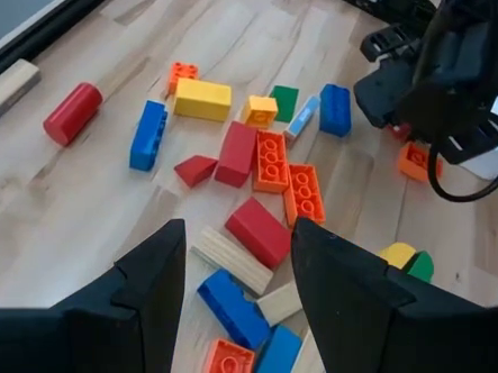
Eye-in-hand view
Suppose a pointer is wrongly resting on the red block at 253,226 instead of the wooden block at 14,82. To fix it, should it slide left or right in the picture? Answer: Left.
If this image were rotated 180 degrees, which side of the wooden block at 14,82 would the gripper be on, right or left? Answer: Left.
